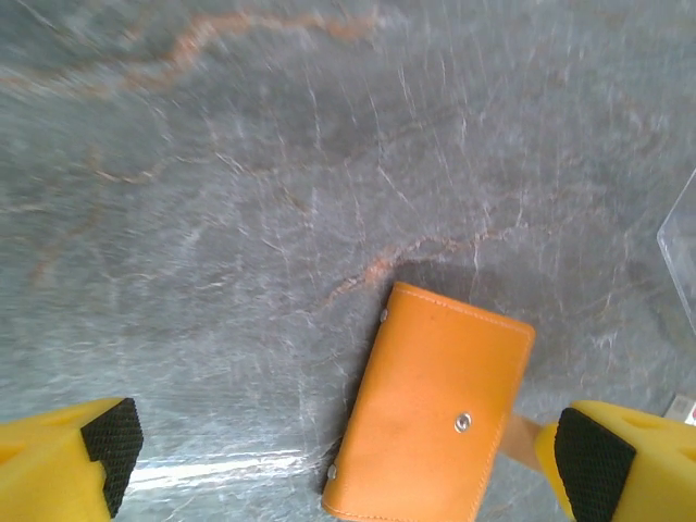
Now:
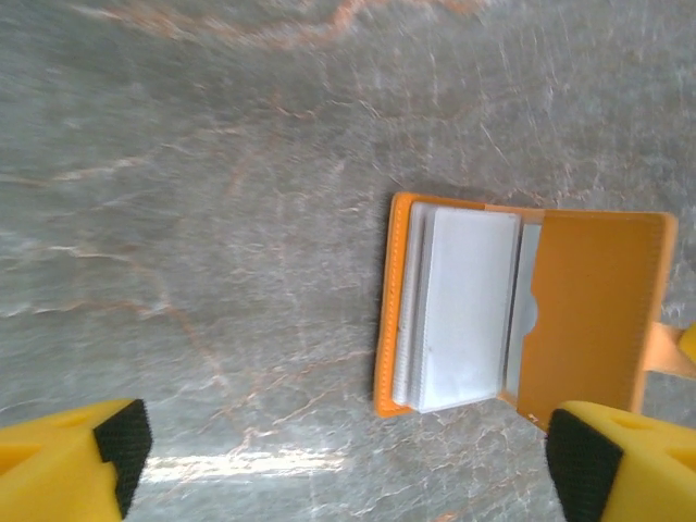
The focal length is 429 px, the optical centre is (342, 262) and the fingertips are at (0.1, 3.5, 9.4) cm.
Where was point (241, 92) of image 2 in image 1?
[43, 158]
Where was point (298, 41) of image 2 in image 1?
[123, 86]
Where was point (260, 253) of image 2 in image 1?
[89, 353]
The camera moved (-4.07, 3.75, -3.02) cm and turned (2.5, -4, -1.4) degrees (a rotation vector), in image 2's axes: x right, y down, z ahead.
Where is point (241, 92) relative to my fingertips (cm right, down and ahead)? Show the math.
Match in image 1: (43, 158)
Lens distortion: small
With the camera's turn undone = (43, 158) rotated by (-2.5, 4, 1.4) degrees = (90, 175)
Disparity in x = 90 − 241 = -151 px
Pixels from centre = 90 − 342 = -252 px
Depth = (focal length × move right − pixels from centre × move ahead) / disparity = (429 × (-4.07) − (-252) × (-3.02)) / (-151) = (-1746.03 − 761.04) / (-151) = -2507.07 / (-151) = 16.6 cm
Right of the camera = (x − centre x) × depth / focal length = (241 − 342) × 16.6 / 429 = -3.9 cm
Down from the camera = (y − centre y) × depth / focal length = (92 − 262) × 16.6 / 429 = -6.6 cm
Offset = (right, down, depth) − fingertips = (-3.9, -6.6, 16.6) − (0.1, 3.5, 9.4) = (-4.0, -10.1, 7.2) cm
Between the fingers? no
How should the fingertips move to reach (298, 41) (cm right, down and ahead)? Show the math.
Match in image 1: (123, 86)
Lens distortion: small
With the camera's turn undone = (123, 86) rotated by (-2.5, 4, 1.4) degrees = (167, 108)
Disparity in x = 167 − 298 = -131 px
Pixels from centre = 167 − 342 = -175 px
Depth = (focal length × move right − pixels from centre × move ahead) / disparity = (429 × (-4.07) − (-175) × (-3.02)) / (-131) = (-1746.03 − 528.5) / (-131) = -2274.53 / (-131) = 17.4 cm
Right of the camera = (x − centre x) × depth / focal length = (298 − 342) × 17.4 / 429 = -1.8 cm
Down from the camera = (y − centre y) × depth / focal length = (41 − 262) × 17.4 / 429 = -9.0 cm
Offset = (right, down, depth) − fingertips = (-1.8, -9.0, 17.4) − (0.1, 3.5, 9.4) = (-1.9, -12.5, 8.0) cm
Between the fingers? no
